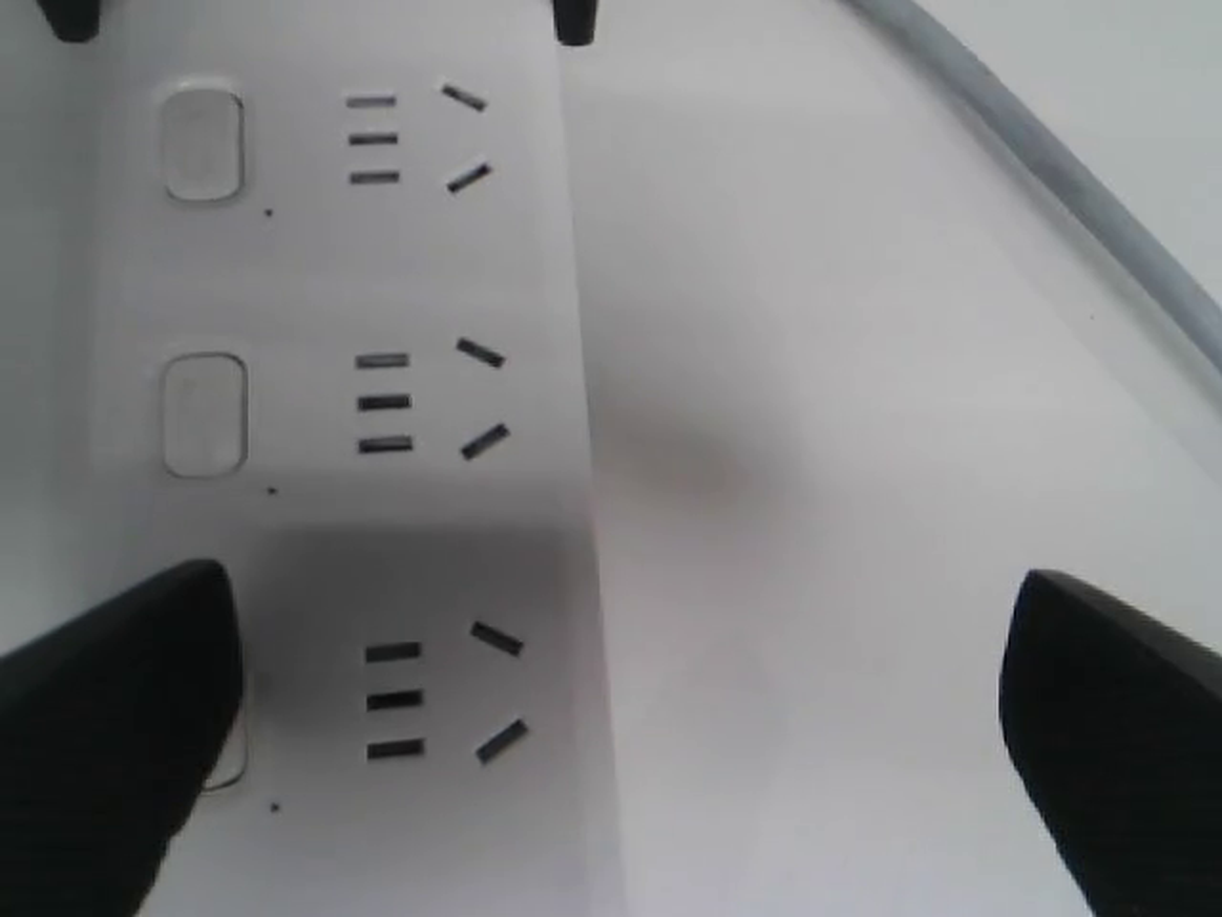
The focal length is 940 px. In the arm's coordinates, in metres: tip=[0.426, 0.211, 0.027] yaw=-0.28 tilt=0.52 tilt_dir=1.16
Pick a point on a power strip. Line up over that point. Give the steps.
Power strip: pixel (421, 554)
Where the gripper would land: (607, 670)
Gap right in the picture ≈ -0.028 m
Gap up in the picture ≈ 0.017 m
Picture right, in the arm's axes = (cos(yaw), sin(yaw)) = (cos(-0.28), sin(-0.28)) = (0.961, -0.276)
Picture up, in the arm's axes = (-sin(yaw), cos(yaw)) = (0.276, 0.961)
Move = gap right × picture right + gap up × picture up = -0.028 × (0.961, -0.276) + 0.017 × (0.276, 0.961) = (-0.022, 0.024) m
Goal = tip + move = (0.426, 0.211) + (-0.022, 0.024) = (0.404, 0.235) m
Length of the move = √((-0.022)² + 0.024²) = 0.033 m
Lined up before moving (within 0.02 m)? 0.033 ≥ 0.02, so no
